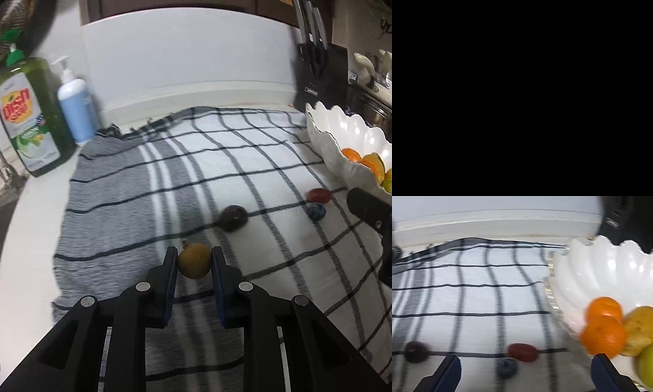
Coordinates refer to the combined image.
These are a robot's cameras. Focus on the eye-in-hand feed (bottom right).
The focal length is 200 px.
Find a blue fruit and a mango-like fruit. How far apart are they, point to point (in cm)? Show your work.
Blue fruit: pixel (507, 368), depth ≈ 18.6 cm
Mango-like fruit: pixel (642, 327), depth ≈ 19.3 cm
Gap in the image plane ≈ 15.2 cm
Depth gap = 19.3 − 18.6 = 0.7 cm
Total distance = √(gap in the image plane² + depth gap²) = √(15.2² + 0.7²) = 15.2 cm
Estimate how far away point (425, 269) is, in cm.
33.1
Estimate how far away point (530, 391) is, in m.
0.181
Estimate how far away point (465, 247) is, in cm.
38.0
